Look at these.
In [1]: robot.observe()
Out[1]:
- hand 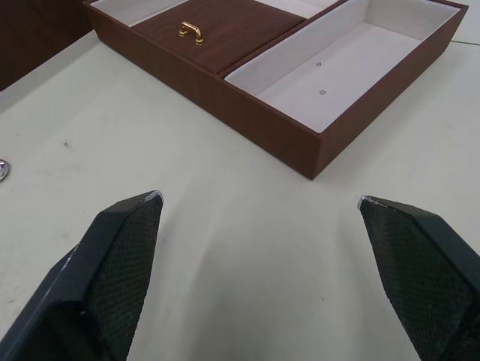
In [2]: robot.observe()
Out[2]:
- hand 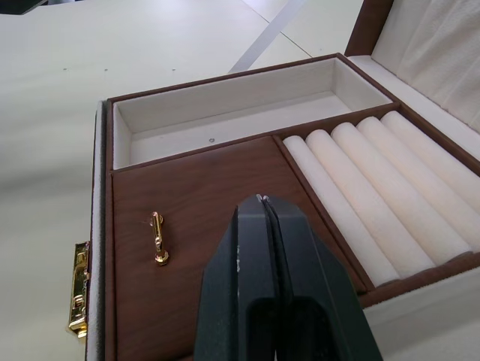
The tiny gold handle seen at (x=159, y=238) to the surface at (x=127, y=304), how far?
2.3 centimeters

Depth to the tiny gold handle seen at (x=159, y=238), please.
10.5 centimeters

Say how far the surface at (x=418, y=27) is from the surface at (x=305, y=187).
14.3 centimeters

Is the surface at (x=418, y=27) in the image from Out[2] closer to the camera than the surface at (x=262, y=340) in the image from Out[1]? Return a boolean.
False

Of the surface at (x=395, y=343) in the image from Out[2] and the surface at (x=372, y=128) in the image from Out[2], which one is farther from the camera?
The surface at (x=372, y=128) in the image from Out[2]

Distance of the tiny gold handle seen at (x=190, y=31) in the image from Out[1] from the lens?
20.2 centimeters

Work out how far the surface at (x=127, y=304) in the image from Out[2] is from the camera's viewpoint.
9.4 centimeters

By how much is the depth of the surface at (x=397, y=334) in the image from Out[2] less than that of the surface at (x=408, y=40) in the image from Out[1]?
12.8 centimeters

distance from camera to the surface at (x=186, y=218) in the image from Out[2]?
11.4 centimeters

